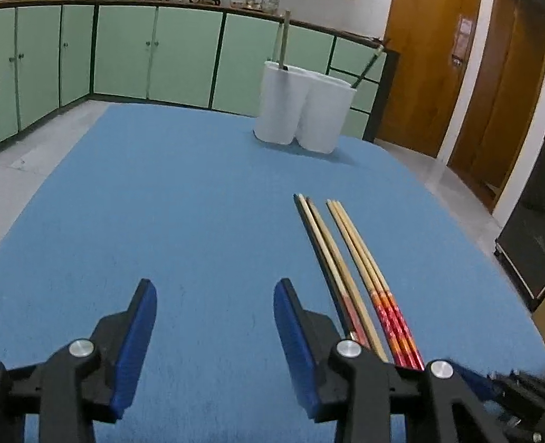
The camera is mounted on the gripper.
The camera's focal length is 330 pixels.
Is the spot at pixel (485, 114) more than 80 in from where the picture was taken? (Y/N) Y.
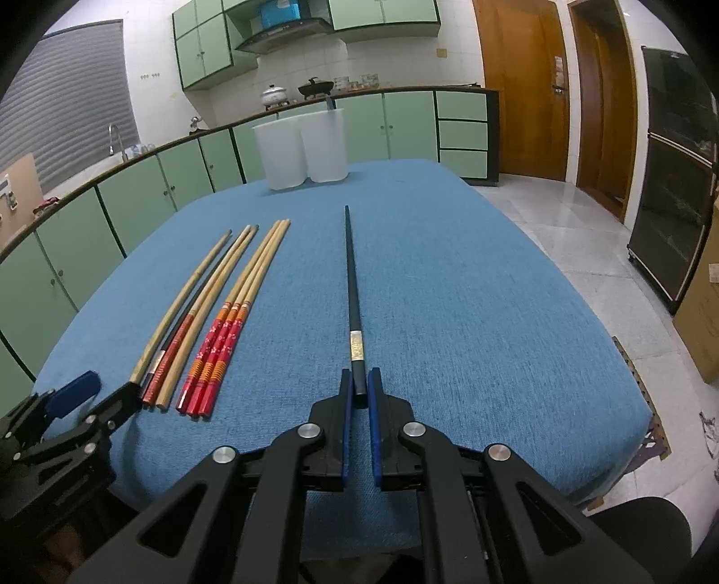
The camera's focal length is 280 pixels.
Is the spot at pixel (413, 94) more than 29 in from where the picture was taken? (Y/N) Y.
